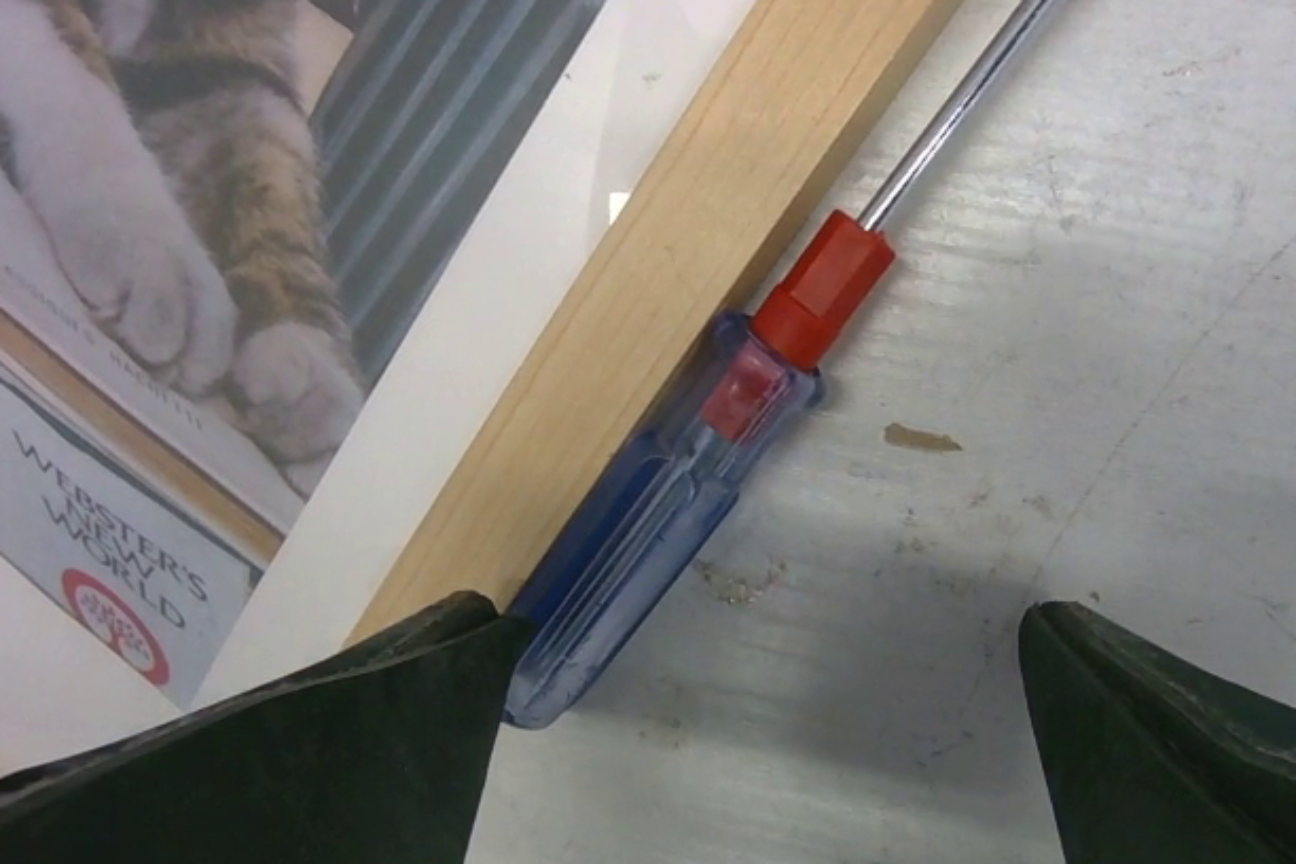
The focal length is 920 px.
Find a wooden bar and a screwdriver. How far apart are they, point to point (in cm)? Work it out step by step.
Wooden bar: at (822, 56), depth ≈ 13.1 cm
Screwdriver: at (659, 500), depth ≈ 14.8 cm
Difference in the image plane ≈ 6.8 cm
Depth difference = 14.8 − 13.1 = 1.7 cm
Straight-line distance = √(difference in the image plane² + depth difference²) = √(6.8² + 1.7²) = 7.0 cm
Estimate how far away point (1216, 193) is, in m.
0.14
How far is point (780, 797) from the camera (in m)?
0.17
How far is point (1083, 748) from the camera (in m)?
0.12
